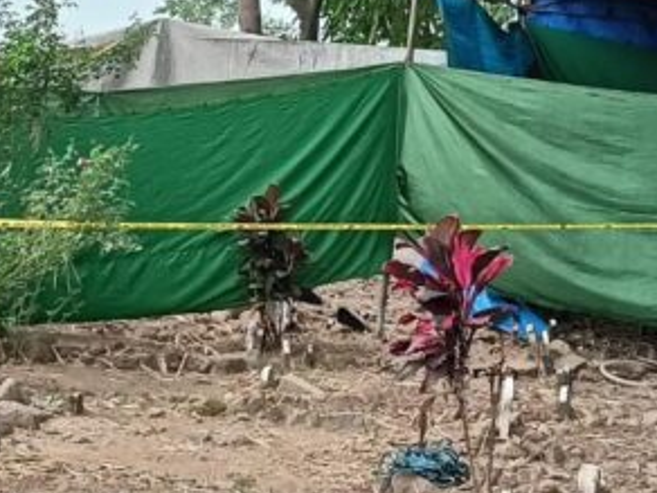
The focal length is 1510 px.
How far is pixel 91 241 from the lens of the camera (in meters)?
8.00

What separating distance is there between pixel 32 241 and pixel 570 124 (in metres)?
3.20

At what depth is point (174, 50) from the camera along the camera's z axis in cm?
1043

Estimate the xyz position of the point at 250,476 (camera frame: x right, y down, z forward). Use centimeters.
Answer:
(-31, 91, 601)

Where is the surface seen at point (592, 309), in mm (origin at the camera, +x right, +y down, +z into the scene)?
(1536, 364, 8896)

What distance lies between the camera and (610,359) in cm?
891

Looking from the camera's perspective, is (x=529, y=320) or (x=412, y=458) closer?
(x=412, y=458)

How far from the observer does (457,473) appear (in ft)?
19.2

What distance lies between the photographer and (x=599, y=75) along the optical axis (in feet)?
34.3

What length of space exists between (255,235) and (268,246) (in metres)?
0.10

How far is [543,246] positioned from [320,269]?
4.38ft

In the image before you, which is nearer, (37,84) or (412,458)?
(412,458)

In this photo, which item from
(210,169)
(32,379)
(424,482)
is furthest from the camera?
(210,169)

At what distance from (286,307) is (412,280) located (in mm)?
3528

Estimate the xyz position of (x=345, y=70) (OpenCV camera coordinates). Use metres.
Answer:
(0.10, -1.07, 9.20)

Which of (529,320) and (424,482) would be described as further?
(529,320)

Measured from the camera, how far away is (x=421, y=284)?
5.22 metres

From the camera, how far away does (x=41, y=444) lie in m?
6.31

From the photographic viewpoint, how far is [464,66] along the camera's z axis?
10.2 meters

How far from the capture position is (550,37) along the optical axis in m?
10.6

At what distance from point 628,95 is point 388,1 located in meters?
6.59

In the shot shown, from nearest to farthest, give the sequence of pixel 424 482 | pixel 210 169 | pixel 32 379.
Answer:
pixel 424 482 < pixel 32 379 < pixel 210 169

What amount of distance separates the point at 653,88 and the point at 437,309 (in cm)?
553
